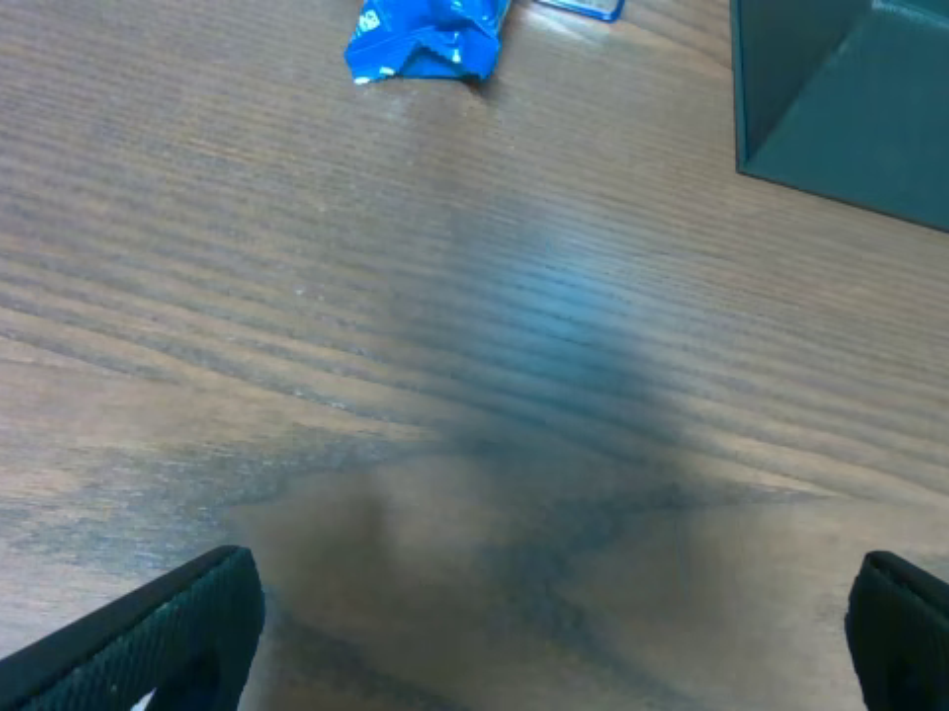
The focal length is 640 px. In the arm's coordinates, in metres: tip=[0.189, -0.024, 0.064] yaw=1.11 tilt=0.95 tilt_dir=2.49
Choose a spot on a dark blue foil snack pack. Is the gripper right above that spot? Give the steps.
Dark blue foil snack pack: pixel (420, 38)
Where the gripper would land: (466, 622)
Error right in the image: about -0.033 m
Error up in the image: about 0.192 m
Image right, in the arm's axes = (cos(yaw), sin(yaw)) = (cos(1.11), sin(1.11)) = (0.445, 0.896)
Image up, in the arm's axes = (-sin(yaw), cos(yaw)) = (-0.896, 0.445)
Move = error right * image right + error up * image up = -0.033 * (0.445, 0.896) + 0.192 * (-0.896, 0.445) = (-0.187, 0.056) m
Goal = tip + move = (0.189, -0.024) + (-0.187, 0.056) = (0.002, 0.032) m
Distance to move = sqrt((-0.187)^2 + 0.056^2) = 0.195 m
Lined up (within 0.02 m)? 0.195 >= 0.02, so no
